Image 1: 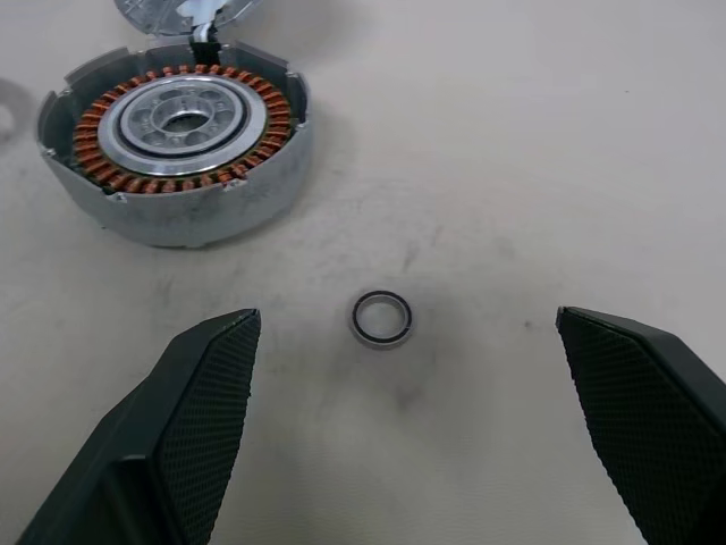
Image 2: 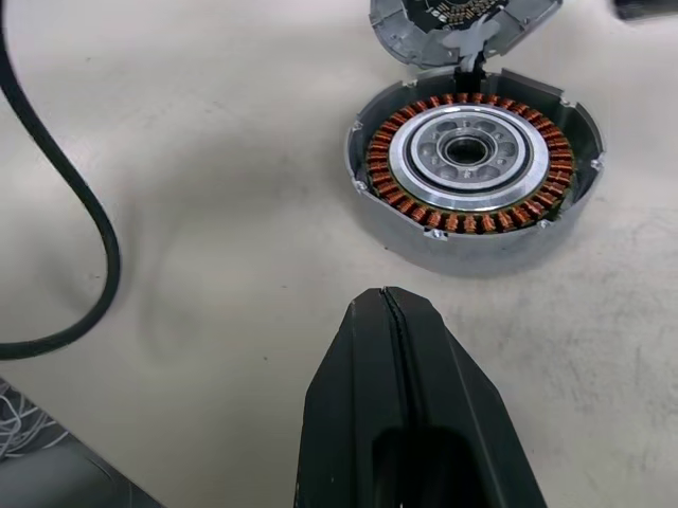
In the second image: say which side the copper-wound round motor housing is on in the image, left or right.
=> right
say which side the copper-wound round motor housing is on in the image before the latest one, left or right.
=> left
